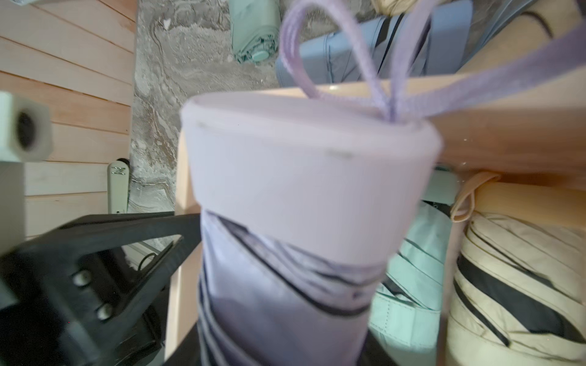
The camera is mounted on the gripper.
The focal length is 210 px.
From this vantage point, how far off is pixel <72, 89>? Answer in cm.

42.4 cm from the camera.

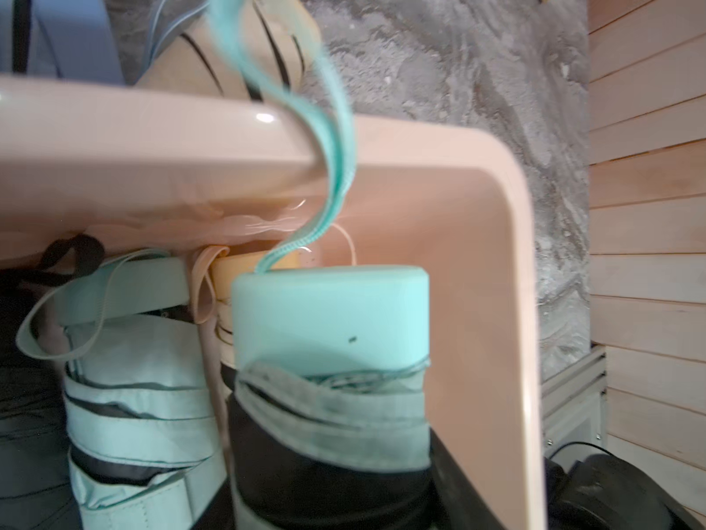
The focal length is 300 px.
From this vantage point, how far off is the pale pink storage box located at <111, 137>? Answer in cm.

5.2 cm from the camera.

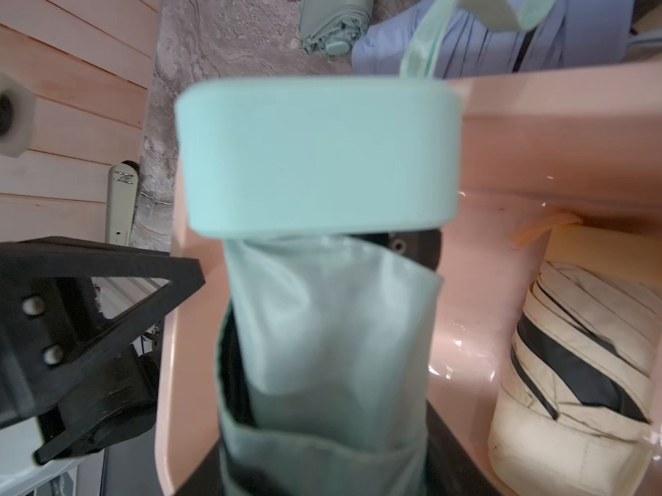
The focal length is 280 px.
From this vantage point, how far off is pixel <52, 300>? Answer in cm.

11.8 cm from the camera.

